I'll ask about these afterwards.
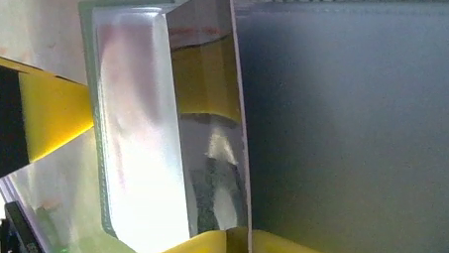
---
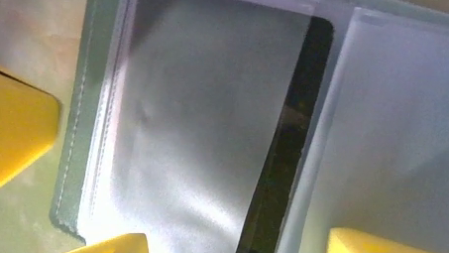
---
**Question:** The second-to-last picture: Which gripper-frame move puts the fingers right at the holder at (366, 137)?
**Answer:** Right by 2.6 cm, up by 3.2 cm and back by 0.1 cm.

